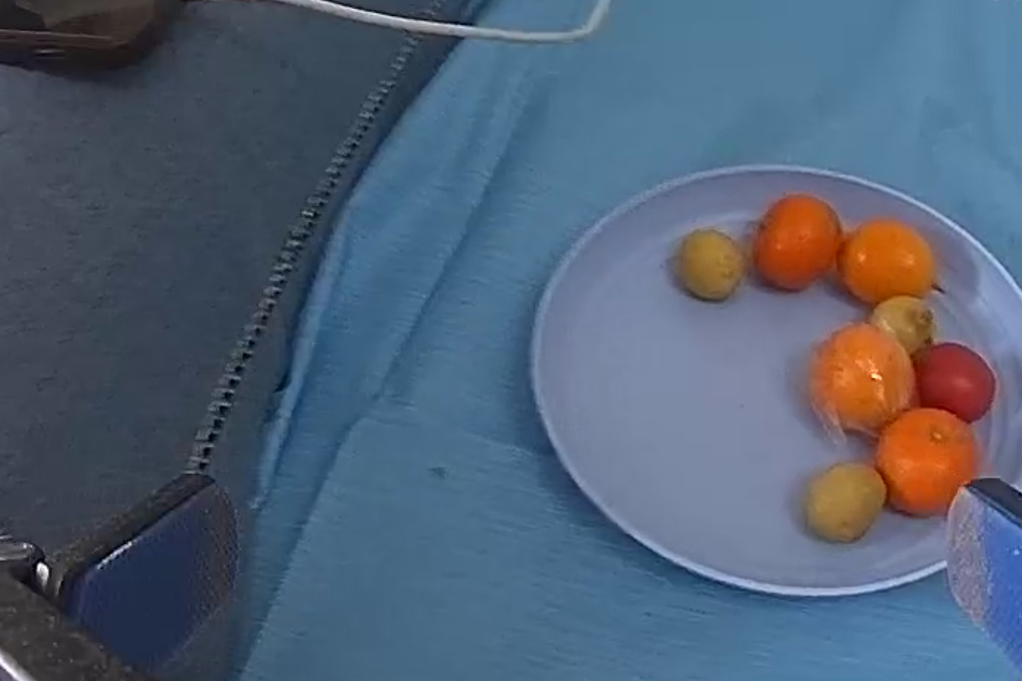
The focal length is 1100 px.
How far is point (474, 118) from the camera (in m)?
0.50
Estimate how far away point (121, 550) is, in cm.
10.5
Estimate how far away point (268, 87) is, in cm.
37.2
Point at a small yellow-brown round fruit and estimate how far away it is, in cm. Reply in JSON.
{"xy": [846, 497], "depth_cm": 34.6}
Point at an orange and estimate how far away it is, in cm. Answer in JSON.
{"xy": [927, 450], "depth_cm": 35.1}
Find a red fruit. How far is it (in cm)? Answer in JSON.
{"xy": [952, 378], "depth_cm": 37.7}
